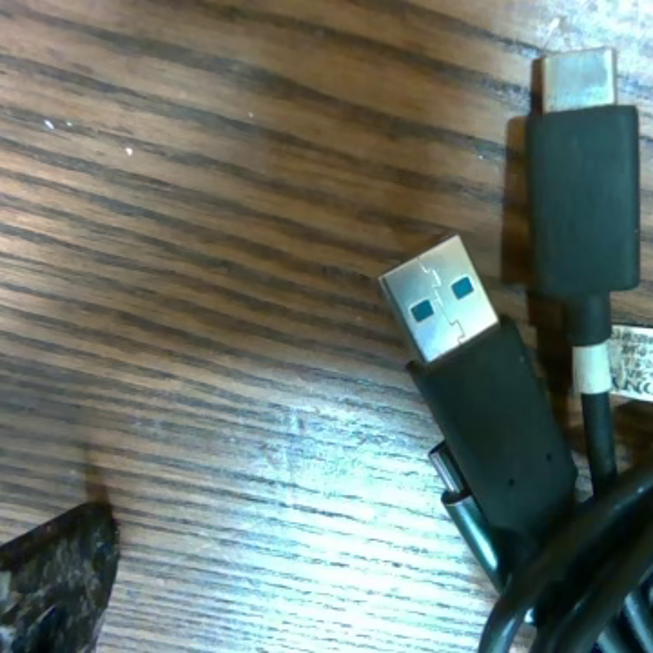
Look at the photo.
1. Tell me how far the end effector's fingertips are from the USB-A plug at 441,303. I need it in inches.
1.6in
